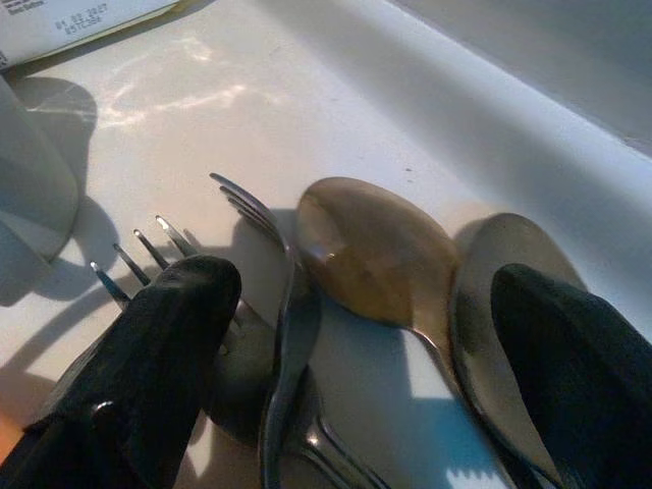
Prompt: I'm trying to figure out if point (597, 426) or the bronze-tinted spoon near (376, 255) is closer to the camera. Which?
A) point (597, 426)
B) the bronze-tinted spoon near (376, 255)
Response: A

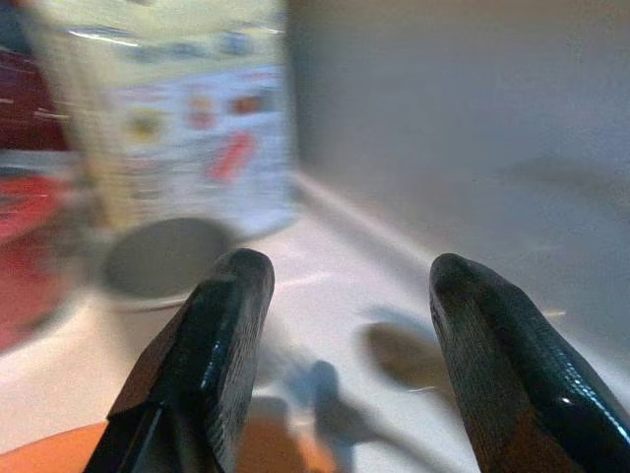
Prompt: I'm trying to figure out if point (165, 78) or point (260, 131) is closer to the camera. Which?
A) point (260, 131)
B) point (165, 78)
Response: B

